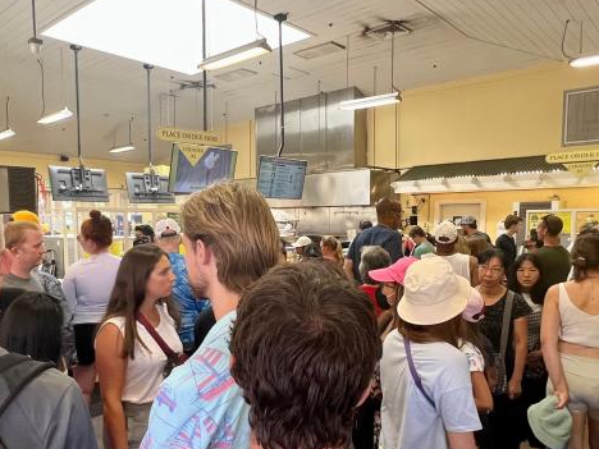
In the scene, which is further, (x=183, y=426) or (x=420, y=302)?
(x=420, y=302)

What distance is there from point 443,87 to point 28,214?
34.2 ft

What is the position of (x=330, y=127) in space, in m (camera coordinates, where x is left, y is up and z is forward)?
(-0.67, 2.22, 12.17)

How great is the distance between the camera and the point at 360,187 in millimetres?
11199

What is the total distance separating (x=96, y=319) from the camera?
3835mm

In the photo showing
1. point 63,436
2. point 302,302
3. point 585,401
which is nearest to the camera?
point 302,302

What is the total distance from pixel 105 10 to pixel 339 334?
8.32m

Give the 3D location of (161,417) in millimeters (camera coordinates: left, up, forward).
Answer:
(310, -434, 1067)

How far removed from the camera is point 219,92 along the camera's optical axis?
42.9 feet

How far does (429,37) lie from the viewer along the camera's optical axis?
933 centimetres

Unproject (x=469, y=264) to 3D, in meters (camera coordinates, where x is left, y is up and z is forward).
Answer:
(-1.32, -0.34, 4.10)

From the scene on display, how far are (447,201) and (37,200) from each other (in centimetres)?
939

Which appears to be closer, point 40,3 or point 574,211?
point 40,3

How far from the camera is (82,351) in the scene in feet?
12.2

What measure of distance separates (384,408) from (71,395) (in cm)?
121

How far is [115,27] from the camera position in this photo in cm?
838

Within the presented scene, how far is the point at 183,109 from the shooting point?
46.7 feet

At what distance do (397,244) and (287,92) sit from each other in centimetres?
902

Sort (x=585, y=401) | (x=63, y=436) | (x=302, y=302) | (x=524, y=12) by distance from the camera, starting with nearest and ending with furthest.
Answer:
(x=302, y=302) < (x=63, y=436) < (x=585, y=401) < (x=524, y=12)

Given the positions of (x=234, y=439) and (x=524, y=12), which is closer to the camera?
(x=234, y=439)

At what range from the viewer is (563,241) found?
10.1 m

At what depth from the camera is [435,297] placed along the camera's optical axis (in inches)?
71.1

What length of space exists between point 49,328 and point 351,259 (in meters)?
3.57
